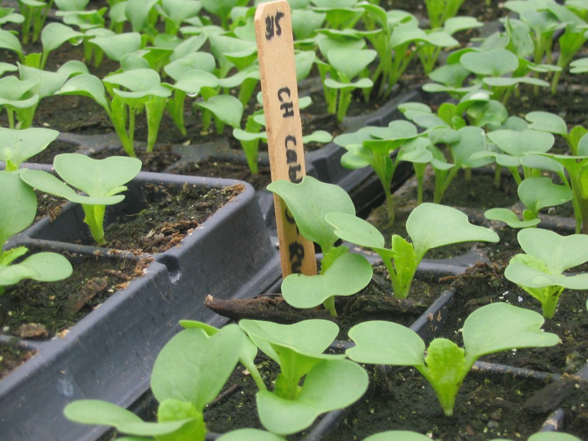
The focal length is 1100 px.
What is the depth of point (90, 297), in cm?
29.0
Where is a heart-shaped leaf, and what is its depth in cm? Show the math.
Position in the image: (196, 364)
Edge pixels: (153, 394), (242, 333)
Span in pixels = √((242 - 153)² + (394 - 333)²) = 108 px
True span ≈ 2.4 cm
Distance from the camera = focal length · true span / span in pixels = 1100 · 2.4 / 108 = 24.4 cm
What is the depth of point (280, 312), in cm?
30.3
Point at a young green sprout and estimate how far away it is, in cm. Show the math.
Position in the image: (446, 351)
Edge pixels: (351, 359), (554, 334)
Span in pixels = √((554 - 351)² + (359 - 334)²) = 205 px
True span ≈ 5.0 cm
Distance from the camera = focal length · true span / span in pixels = 1100 · 5.0 / 205 = 26.8 cm
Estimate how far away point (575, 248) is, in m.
0.295
